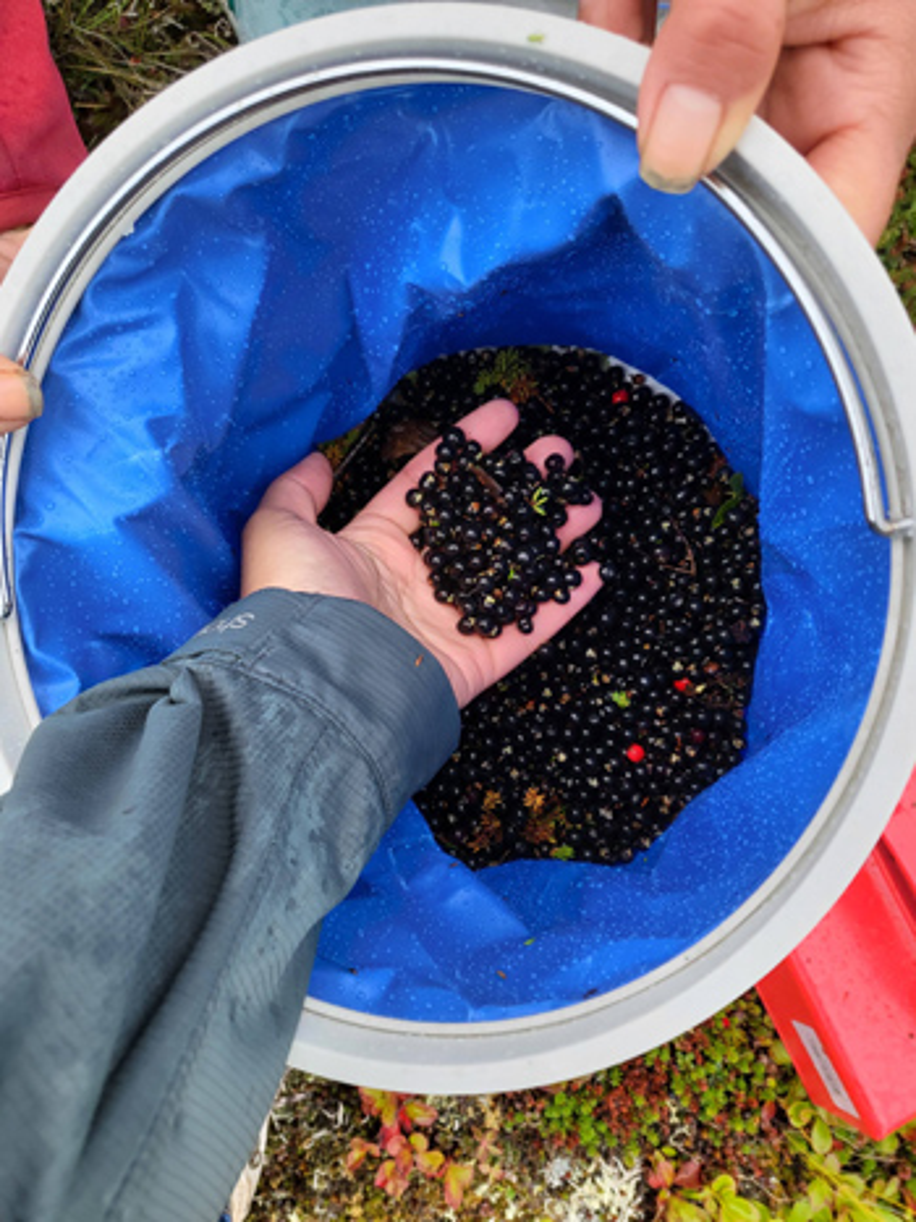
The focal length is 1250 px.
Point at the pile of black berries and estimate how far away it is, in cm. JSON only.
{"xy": [624, 647], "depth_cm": 57.0}
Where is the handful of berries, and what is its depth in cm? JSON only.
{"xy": [498, 532], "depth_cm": 56.9}
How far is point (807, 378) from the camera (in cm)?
43.7
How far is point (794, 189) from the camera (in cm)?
38.7
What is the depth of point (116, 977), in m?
0.322
